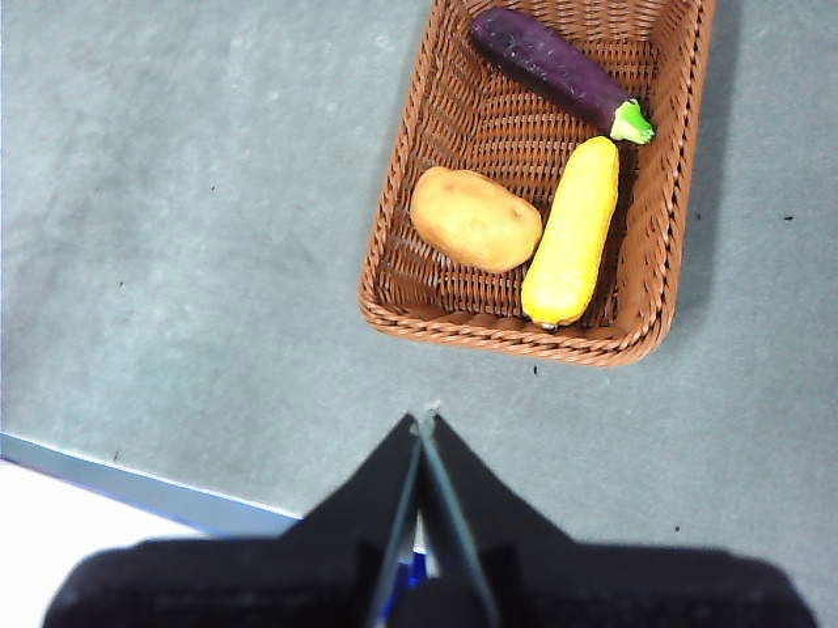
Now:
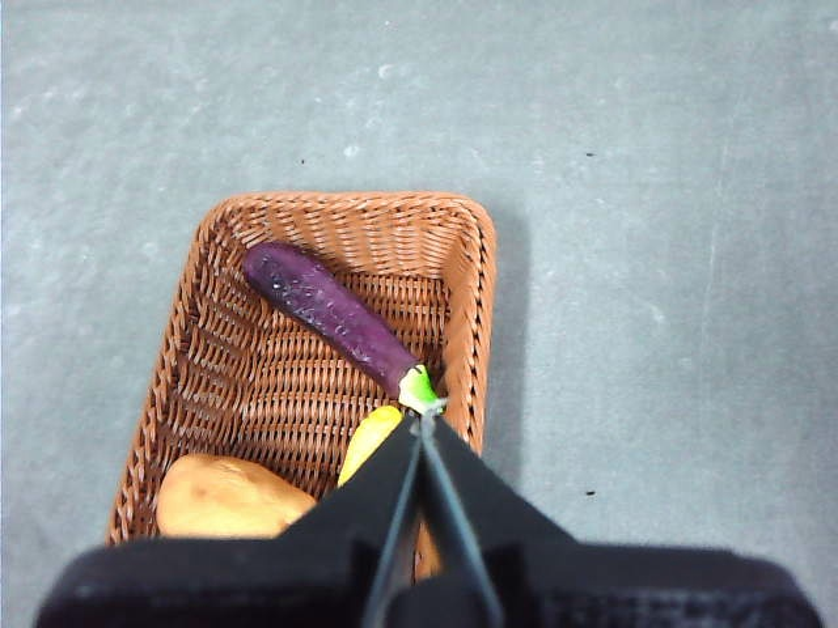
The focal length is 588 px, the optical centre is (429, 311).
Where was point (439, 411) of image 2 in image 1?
[649, 138]
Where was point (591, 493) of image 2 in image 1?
[789, 219]
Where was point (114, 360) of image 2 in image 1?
[357, 128]
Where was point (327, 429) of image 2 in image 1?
[540, 169]
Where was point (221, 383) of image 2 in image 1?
[452, 131]
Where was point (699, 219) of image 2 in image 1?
out of view
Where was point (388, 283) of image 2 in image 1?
[598, 47]
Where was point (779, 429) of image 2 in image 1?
out of view
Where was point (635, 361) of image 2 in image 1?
out of view
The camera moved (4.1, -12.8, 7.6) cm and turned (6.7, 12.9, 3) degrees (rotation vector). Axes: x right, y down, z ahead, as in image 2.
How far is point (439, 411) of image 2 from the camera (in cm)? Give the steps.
Same point in image 1: (649, 138)
Lens distortion: small
Corrected for the turn = (649, 138) rotated by (-6.7, -12.9, -3) degrees = (497, 211)
Disparity in y = 211 − 411 = -200 px
Pixels from centre = 211 − 311 = -100 px
Depth = (focal length × move down − pixels from centre × move ahead) ÷ disparity = (588 × (-12.8) − (-100) × 7.6) ÷ (-200) = (-7526.4 − (-760)) ÷ (-200) = -6766.4 ÷ (-200) = 33.8 cm
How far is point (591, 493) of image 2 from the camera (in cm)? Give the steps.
Same point in image 1: (789, 219)
Lens distortion: small
Corrected for the turn = (789, 219) rotated by (-6.7, -12.9, -3) degrees = (621, 281)
Disparity in y = 281 − 493 = -212 px
Pixels from centre = 281 − 311 = -30 px
Depth = (focal length × move down − pixels from centre × move ahead) ÷ disparity = (588 × (-12.8) − (-30) × 7.6) ÷ (-212) = (-7526.4 − (-228)) ÷ (-212) = -7298.4 ÷ (-212) = 34.4 cm
